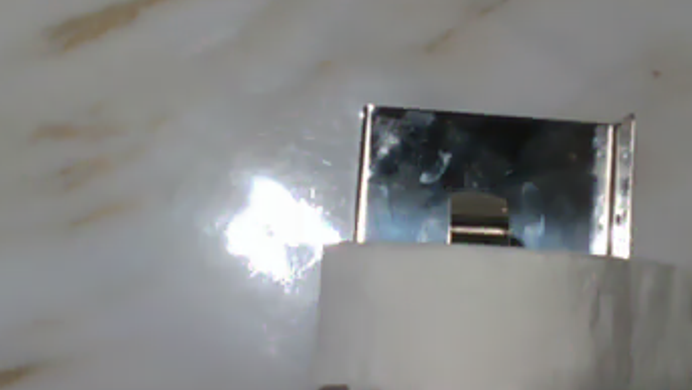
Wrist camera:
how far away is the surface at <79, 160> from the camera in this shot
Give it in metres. About 0.365 metres.
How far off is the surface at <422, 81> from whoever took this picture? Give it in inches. It's 14.1 inches away.
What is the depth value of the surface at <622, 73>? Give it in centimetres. That's 35.1 centimetres.
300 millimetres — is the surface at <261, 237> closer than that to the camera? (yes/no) no
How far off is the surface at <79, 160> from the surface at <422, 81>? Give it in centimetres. Somewhere around 13.9 centimetres.
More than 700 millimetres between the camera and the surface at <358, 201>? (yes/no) no
